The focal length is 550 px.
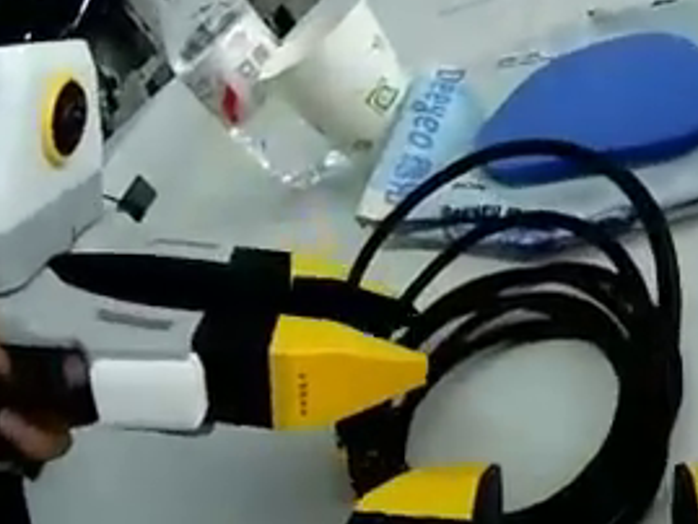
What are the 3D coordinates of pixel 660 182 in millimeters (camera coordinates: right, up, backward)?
(107, 28, -166)

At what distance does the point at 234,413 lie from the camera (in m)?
0.15

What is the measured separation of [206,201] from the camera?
1.729 ft

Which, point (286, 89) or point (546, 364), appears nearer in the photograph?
point (546, 364)

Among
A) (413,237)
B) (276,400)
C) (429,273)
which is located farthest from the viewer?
(413,237)

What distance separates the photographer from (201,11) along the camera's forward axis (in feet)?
0.99

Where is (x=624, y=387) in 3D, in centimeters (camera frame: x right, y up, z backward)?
(7.1, -3.5, -13.1)

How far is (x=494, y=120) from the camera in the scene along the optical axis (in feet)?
0.81

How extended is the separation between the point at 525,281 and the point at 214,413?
0.359 feet

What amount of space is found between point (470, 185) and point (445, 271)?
1.63 inches

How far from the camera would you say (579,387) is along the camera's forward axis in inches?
5.94

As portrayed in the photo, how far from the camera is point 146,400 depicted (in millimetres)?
138

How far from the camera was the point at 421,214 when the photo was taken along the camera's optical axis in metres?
0.24

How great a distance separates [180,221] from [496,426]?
1.484ft

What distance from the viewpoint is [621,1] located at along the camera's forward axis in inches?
10.49

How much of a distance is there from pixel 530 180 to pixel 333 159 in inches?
7.03

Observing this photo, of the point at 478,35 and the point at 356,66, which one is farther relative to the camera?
the point at 478,35

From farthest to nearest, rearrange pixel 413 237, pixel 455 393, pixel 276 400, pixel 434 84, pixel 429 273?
pixel 434 84 > pixel 413 237 > pixel 429 273 > pixel 455 393 > pixel 276 400

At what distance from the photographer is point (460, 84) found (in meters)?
0.29

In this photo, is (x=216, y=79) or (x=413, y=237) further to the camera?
(x=216, y=79)

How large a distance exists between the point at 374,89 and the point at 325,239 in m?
0.09

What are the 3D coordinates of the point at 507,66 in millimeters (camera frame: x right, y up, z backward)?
(83, 108, -280)

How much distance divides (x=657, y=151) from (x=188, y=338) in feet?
0.55
